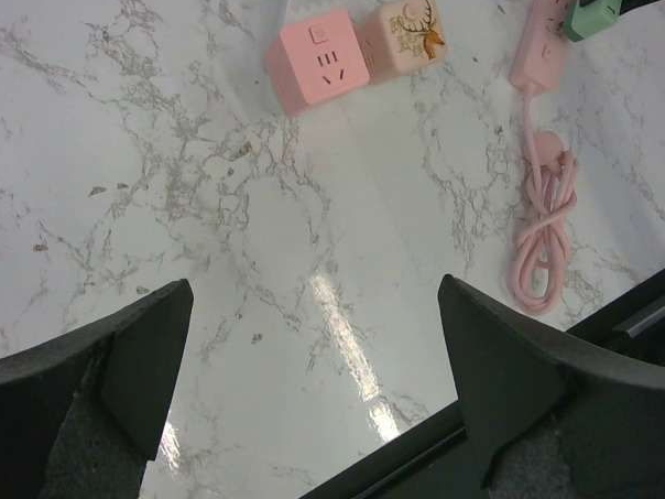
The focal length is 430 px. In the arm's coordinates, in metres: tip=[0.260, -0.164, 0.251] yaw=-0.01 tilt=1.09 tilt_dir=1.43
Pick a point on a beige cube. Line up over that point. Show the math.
Beige cube: pixel (402, 35)
Where the gripper would land: (251, 309)
Offset right in the picture ≈ 0.105 m
Offset up in the picture ≈ 0.216 m
Picture right, in the arm's axes = (cos(yaw), sin(yaw)) = (cos(-0.01), sin(-0.01)) = (1.000, -0.010)
Picture up, in the arm's axes = (-sin(yaw), cos(yaw)) = (0.010, 1.000)
Move = offset right · picture right + offset up · picture up = 0.105 · (1.000, -0.010) + 0.216 · (0.010, 1.000) = (0.107, 0.215) m
Goal = tip + move = (0.260, -0.164) + (0.107, 0.215) = (0.367, 0.051) m
Distance to move = √(0.107² + 0.215²) = 0.240 m
Lined up already (within 0.02 m)? 0.240 ≥ 0.02, so no
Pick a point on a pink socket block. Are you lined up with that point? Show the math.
Pink socket block: pixel (314, 61)
Where the gripper would land: (251, 309)
Offset right in the picture ≈ 0.032 m
Offset up in the picture ≈ 0.181 m
Picture right, in the arm's axes = (cos(yaw), sin(yaw)) = (cos(-0.01), sin(-0.01)) = (1.000, -0.010)
Picture up, in the arm's axes = (-sin(yaw), cos(yaw)) = (0.010, 1.000)
Move = offset right · picture right + offset up · picture up = 0.032 · (1.000, -0.010) + 0.181 · (0.010, 1.000) = (0.034, 0.181) m
Goal = tip + move = (0.260, -0.164) + (0.034, 0.181) = (0.294, 0.017) m
Distance to move = √(0.034² + 0.181²) = 0.184 m
Lined up (within 0.02 m)? 0.184 ≥ 0.02, so no
